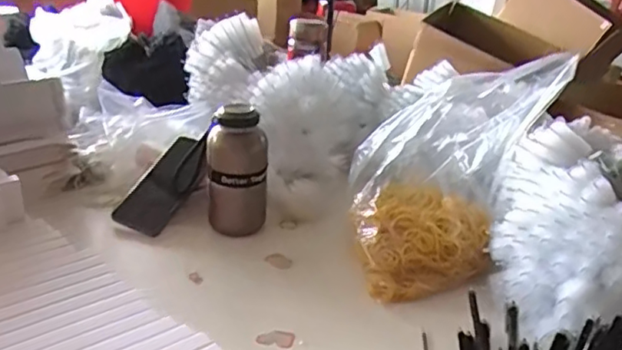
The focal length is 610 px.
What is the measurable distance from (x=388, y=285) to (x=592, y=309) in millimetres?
203

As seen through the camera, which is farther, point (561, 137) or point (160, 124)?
point (160, 124)

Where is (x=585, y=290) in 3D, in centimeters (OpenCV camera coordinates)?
(25.5, 10.7, 56.8)

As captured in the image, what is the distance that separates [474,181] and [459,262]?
0.094 metres

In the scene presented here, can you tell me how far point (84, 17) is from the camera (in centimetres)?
124.6

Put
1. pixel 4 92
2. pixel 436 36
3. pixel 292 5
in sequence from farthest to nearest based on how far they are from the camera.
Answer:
pixel 292 5 > pixel 436 36 > pixel 4 92

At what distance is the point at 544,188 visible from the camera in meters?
0.611

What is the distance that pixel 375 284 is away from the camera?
0.672 meters

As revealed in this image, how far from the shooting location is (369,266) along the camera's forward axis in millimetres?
684

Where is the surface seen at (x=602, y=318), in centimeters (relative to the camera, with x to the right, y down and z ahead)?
(26.4, 13.1, 55.5)

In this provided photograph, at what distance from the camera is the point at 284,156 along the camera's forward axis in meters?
0.846

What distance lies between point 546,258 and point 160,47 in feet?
2.566

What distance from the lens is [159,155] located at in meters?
0.842

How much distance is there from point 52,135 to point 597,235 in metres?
0.695

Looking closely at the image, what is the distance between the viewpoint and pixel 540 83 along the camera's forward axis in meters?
0.666

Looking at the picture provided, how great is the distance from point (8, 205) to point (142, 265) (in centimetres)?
15.8

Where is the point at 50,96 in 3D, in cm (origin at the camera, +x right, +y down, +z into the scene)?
(-35.4, -10.7, 83.2)

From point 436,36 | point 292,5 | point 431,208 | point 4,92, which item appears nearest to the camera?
point 431,208

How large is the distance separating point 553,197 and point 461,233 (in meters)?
0.123

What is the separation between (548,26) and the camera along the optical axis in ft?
6.955

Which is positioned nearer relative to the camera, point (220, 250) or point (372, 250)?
point (372, 250)

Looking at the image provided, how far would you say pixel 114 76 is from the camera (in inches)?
43.06

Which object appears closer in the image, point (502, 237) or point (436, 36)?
point (502, 237)
